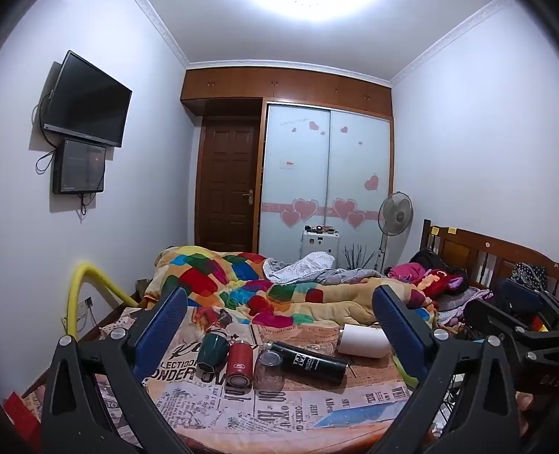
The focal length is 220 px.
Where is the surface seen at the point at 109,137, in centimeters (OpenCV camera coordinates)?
(-110.8, -57.8, 103.5)

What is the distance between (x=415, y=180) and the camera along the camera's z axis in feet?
6.158

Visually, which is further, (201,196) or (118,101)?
(201,196)

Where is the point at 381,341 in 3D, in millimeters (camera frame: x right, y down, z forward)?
(260, 293, 467)

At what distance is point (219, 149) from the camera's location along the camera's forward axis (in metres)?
2.875

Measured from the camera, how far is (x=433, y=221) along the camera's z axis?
159.5cm

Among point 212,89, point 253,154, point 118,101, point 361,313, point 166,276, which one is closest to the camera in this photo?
point 361,313

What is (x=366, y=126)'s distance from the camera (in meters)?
2.261

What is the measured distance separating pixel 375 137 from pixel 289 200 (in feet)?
4.176

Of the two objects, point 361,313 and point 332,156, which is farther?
point 332,156

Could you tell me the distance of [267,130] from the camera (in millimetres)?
2274

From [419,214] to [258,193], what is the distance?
1675mm

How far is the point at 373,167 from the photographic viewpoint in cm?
233.7

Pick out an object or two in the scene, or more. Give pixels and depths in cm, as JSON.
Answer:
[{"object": "newspaper-print table", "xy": [279, 406], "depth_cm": 35.0}, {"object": "green cup", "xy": [212, 352], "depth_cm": 44.1}, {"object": "red cup", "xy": [239, 364], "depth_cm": 40.9}, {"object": "white cup", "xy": [366, 340], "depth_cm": 48.0}, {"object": "black bottle", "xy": [310, 362], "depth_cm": 42.8}, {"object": "standing fan", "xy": [395, 214], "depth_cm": 187.0}]

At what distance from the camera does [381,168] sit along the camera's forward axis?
7.674 ft

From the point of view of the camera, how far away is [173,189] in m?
2.403

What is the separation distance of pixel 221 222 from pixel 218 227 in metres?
0.087

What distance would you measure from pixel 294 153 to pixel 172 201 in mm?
1522
